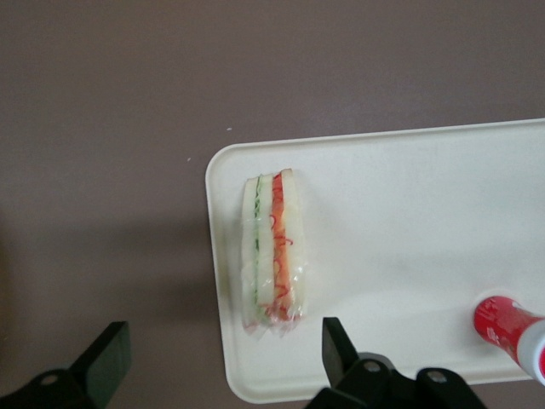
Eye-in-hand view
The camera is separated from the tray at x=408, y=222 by 13 inches.
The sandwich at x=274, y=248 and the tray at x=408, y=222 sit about 6 inches from each other.
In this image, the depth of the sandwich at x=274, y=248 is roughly 10 inches.
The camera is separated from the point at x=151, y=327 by 14 inches.
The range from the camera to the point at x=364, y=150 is 13 inches.
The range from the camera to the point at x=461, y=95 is 13 inches.
